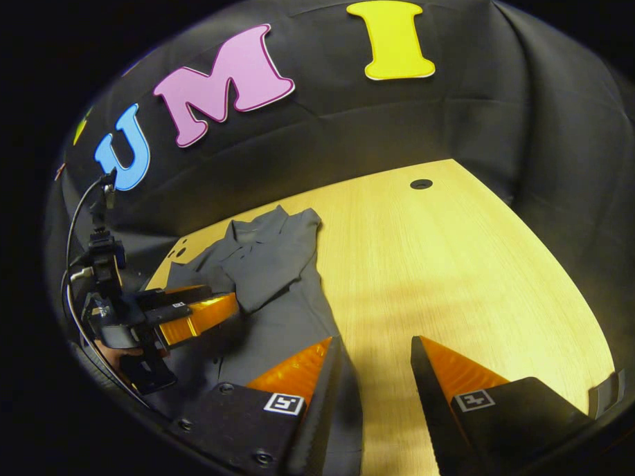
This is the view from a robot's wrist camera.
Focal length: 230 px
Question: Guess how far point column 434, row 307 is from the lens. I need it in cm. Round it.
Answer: Roughly 23 centimeters from the viewpoint.

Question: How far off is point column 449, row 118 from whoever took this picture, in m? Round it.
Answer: I'd say 0.42 meters.

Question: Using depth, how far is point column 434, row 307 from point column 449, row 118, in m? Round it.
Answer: That's roughly 0.53 meters.

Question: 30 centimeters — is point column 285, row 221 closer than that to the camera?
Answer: no

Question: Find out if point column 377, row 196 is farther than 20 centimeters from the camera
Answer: yes

